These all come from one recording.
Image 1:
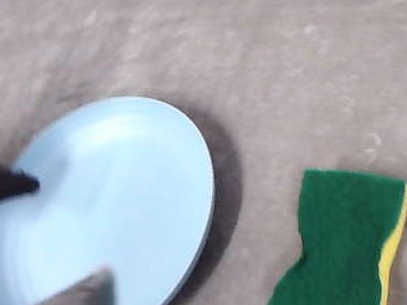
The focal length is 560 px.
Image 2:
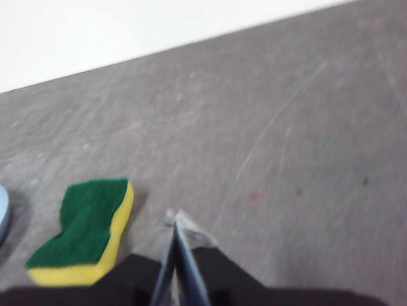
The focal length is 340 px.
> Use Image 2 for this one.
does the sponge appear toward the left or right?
left
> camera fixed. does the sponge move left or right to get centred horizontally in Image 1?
left
